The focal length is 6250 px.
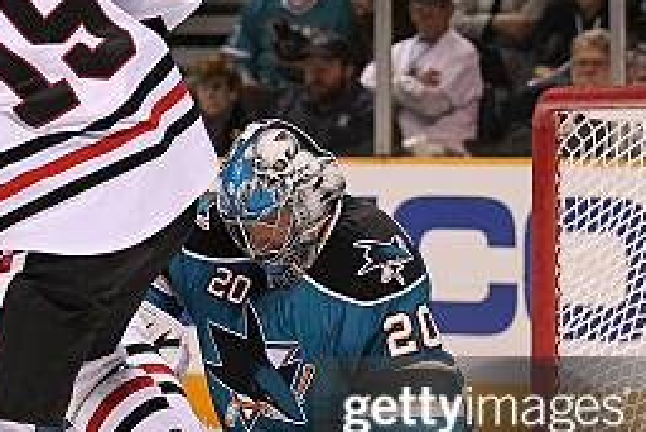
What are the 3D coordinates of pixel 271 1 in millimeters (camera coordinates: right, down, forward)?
(-130, -538, 15685)

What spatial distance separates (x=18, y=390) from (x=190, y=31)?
8721 millimetres

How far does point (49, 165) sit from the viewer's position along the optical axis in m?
7.23

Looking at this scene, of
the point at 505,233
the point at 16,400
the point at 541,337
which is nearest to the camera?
the point at 16,400

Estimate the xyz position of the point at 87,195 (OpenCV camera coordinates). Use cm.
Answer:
(-27, -2, 727)

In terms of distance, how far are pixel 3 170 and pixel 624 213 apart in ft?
12.5

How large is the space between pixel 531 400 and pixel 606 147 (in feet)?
1.56

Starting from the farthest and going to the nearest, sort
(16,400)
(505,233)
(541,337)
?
(505,233) > (541,337) > (16,400)

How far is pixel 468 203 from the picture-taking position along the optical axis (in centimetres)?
1476

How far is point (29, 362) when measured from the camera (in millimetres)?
7192

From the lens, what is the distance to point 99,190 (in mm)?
7289

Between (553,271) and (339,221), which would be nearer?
(339,221)

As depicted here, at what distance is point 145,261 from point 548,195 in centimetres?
272

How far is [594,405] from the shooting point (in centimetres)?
1025

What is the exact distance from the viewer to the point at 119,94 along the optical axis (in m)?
7.31

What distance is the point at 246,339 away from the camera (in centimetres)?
841

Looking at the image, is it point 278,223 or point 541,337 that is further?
point 541,337

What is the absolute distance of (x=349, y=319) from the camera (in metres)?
8.29

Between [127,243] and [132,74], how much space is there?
0.20m

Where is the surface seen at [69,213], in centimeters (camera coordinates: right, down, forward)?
(-29, 0, 725)

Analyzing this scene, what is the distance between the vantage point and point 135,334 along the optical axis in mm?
8238

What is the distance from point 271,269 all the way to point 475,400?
10.3 feet
